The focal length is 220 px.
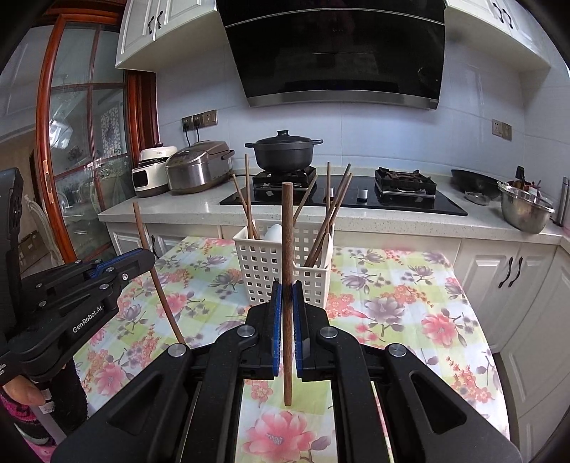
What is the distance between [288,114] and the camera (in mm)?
994

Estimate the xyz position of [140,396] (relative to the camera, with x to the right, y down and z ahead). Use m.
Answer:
(-0.045, 0.049, 0.042)

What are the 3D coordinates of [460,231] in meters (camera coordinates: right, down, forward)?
(0.471, -0.011, 0.458)

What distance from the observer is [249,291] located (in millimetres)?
383

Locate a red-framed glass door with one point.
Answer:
[82,150]

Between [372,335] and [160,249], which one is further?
[160,249]

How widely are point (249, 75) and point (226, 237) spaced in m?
0.734

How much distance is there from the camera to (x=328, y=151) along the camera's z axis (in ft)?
3.383

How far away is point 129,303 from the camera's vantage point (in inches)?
15.91

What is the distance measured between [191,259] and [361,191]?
0.525 metres

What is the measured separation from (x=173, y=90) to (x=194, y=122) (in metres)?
0.311

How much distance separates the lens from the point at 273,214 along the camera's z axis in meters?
0.581

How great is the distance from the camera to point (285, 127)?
3.375ft

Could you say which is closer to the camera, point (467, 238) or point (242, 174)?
point (467, 238)

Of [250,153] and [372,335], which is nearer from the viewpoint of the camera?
[372,335]

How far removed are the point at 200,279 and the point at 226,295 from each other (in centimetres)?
9.7

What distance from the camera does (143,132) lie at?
45.34 inches

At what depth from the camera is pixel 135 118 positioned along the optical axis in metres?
1.055
